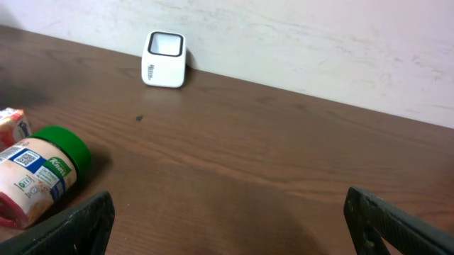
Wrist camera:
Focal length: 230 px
Ignoring sideways offset, the barcode at (x=25, y=159) is ahead of the fingertips along the gripper's pointing direction by 10 cm.
The jar at (x=45, y=162) is at a depth of 21 cm.
Aligning the TCP with the barcode at (x=25, y=159) requires a shift to the left.
